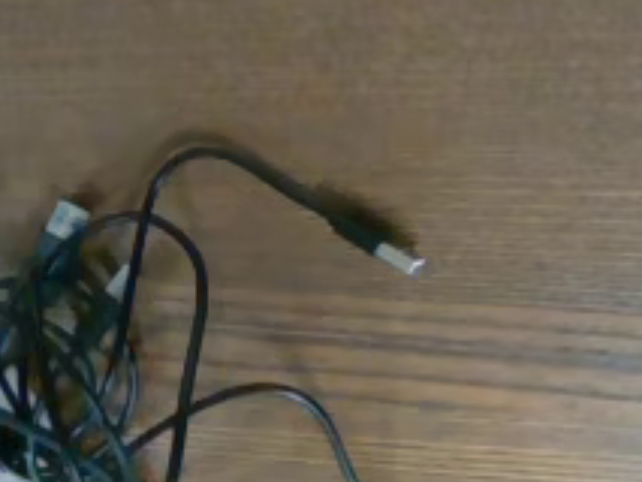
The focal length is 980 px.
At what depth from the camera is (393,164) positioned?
1.041 feet

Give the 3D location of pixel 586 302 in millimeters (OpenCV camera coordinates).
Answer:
(83, 20, 312)

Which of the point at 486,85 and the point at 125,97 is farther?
the point at 125,97

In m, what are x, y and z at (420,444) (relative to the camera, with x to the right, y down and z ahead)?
(0.033, 0.069, 0.333)

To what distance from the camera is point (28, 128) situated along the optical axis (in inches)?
13.45

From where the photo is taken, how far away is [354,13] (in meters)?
0.311

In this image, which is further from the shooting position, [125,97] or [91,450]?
[91,450]

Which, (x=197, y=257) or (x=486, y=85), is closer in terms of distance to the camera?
(x=486, y=85)

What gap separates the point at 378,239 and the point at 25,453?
0.154 m

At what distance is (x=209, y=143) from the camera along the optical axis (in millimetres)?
329

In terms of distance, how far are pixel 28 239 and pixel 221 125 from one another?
0.281 feet

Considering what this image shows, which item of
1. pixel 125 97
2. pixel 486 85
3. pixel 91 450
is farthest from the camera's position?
pixel 91 450

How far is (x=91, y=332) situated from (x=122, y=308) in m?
0.016

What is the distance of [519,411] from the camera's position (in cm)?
32.3

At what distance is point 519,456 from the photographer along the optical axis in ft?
1.070

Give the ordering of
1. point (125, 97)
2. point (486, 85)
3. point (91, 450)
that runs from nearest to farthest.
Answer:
point (486, 85)
point (125, 97)
point (91, 450)

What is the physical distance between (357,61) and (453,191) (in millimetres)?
51

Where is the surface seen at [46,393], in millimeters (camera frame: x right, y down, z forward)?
(-101, 56, 352)

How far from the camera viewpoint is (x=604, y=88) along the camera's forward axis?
0.300 m

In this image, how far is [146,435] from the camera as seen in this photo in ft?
1.156

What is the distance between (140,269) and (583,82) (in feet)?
0.523

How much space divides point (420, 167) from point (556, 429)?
0.316ft

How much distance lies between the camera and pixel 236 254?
0.334 m
